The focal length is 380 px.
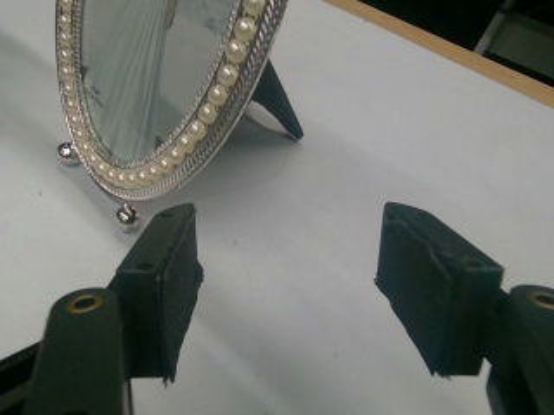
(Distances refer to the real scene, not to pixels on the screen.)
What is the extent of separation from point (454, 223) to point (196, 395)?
172 mm

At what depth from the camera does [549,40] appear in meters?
1.40

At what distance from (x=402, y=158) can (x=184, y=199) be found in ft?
0.49

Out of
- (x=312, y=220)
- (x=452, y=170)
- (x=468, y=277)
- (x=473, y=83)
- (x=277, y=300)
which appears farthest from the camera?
(x=473, y=83)

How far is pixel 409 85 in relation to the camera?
0.33m

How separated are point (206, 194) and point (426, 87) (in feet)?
0.75

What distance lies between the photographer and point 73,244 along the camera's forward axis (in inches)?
6.63

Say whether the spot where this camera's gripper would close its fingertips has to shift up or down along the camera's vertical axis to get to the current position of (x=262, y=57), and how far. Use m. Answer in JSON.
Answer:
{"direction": "up", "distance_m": 0.056}

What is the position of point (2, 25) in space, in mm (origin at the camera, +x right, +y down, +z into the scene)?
(-206, -138, 269)

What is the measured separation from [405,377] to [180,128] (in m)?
0.14

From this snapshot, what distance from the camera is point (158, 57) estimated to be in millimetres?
150

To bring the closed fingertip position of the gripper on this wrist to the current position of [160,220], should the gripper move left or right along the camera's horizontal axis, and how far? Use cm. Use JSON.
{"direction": "left", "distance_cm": 3.0}

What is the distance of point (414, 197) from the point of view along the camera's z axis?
0.23 m

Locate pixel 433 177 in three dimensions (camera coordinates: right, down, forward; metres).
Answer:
(0.102, -0.020, 0.252)

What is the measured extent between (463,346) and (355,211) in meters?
0.15

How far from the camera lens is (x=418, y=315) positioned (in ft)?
0.27

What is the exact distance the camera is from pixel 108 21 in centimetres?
16.5

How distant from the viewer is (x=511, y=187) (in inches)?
10.28

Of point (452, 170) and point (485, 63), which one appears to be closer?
point (452, 170)

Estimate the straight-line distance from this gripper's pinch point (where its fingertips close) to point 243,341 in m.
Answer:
0.07

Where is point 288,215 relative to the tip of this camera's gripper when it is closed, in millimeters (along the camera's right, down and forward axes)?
(4, -2, 93)

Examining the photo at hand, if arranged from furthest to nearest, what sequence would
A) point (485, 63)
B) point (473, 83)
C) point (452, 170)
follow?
point (485, 63) > point (473, 83) > point (452, 170)

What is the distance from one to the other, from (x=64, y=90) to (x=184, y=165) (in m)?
0.09

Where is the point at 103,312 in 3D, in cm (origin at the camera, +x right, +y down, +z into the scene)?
(-2.9, 1.8, 6.1)

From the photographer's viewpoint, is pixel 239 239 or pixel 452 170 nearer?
pixel 239 239

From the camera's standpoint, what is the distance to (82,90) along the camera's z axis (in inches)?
7.06
